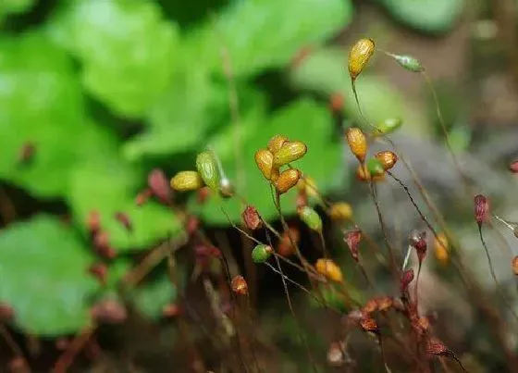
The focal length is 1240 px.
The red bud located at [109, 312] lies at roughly 9.1 centimetres from the camera.
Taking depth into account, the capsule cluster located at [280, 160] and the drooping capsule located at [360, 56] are 0.7 centimetres apart.
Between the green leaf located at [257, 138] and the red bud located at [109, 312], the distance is 1.9 centimetres.
